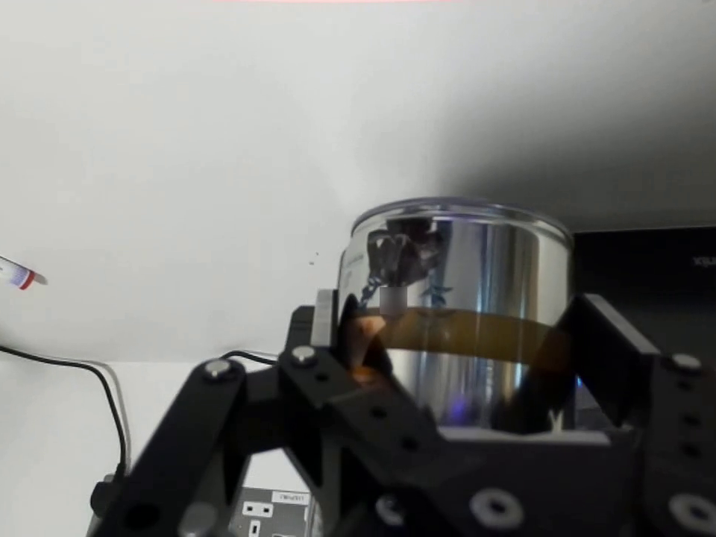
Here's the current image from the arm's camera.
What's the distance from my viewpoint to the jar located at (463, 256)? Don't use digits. fifteen centimetres
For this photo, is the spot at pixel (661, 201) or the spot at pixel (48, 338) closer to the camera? the spot at pixel (661, 201)
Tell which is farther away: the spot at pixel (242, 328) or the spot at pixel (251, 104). the spot at pixel (242, 328)
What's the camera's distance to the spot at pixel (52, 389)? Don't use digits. seventy-eight centimetres
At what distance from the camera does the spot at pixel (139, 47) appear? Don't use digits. twenty-nine centimetres
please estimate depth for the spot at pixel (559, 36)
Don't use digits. twenty-six centimetres
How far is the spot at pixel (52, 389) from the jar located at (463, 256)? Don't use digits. eighty-four centimetres
